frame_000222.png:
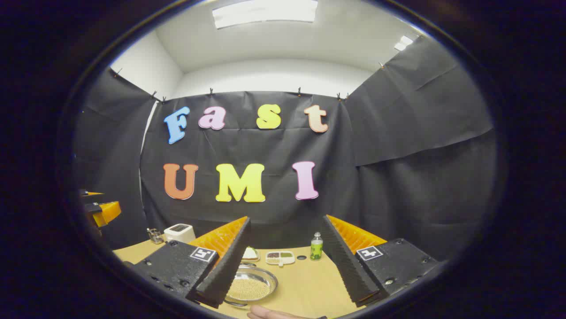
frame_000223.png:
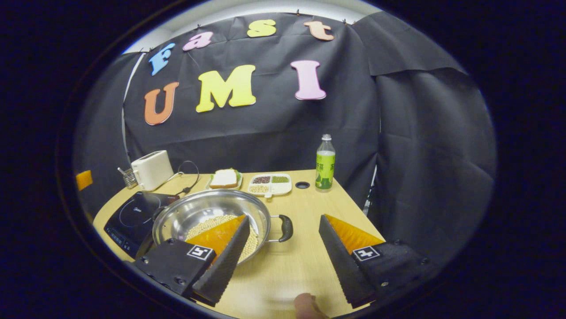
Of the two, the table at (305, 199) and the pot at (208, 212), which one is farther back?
table
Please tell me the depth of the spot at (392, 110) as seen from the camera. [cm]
54.4
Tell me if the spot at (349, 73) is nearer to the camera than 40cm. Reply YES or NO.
NO.
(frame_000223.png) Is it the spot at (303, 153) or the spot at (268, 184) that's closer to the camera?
spot at (268, 184)
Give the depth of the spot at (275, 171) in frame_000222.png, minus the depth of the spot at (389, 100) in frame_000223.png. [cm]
50.1
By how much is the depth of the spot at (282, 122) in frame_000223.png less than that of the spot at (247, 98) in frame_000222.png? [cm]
43.1
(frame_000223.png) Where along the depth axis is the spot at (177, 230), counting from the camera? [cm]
24.2
